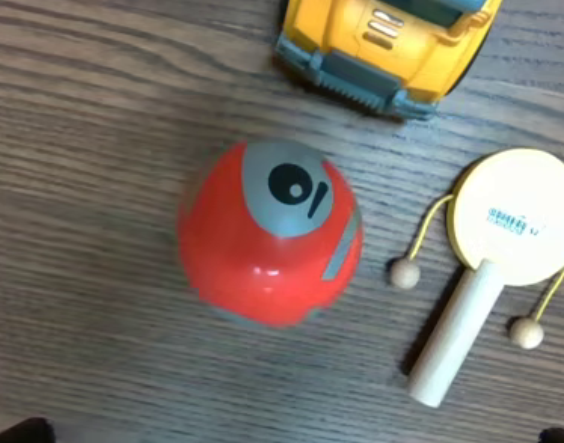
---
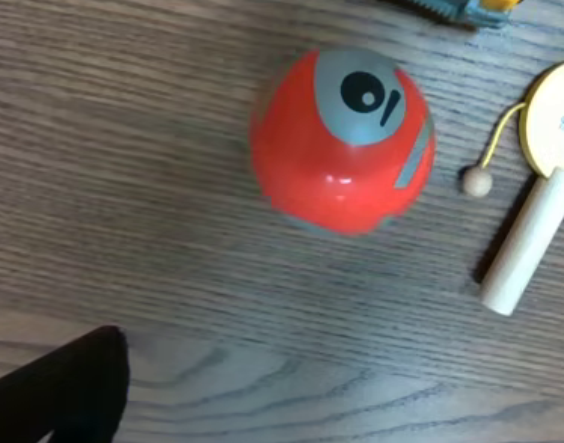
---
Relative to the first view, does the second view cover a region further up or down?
Down.

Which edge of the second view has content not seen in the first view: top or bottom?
Bottom.

